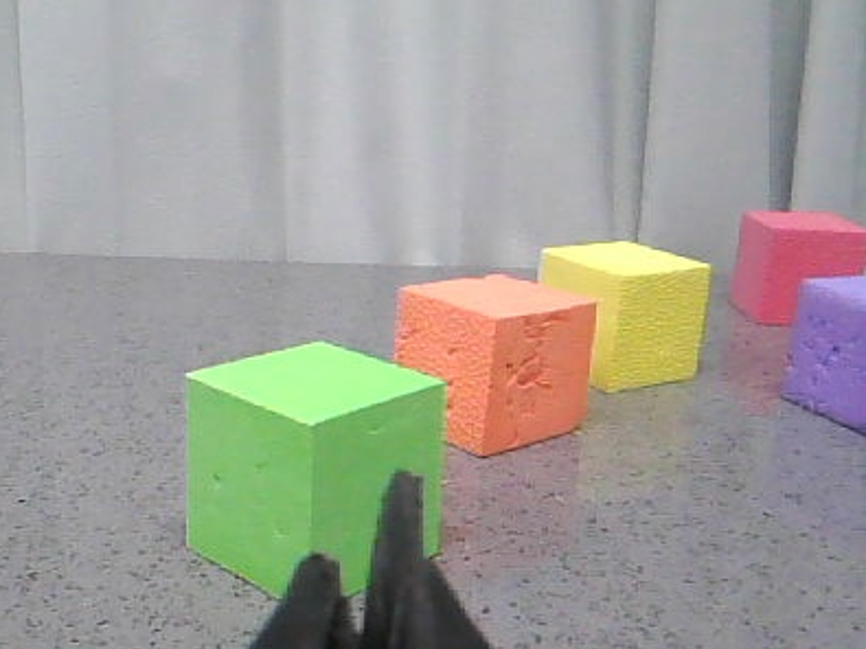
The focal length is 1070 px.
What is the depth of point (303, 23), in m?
0.73
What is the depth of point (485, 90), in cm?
75.4
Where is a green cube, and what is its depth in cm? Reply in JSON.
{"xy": [301, 433], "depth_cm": 30.7}
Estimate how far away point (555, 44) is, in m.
0.75
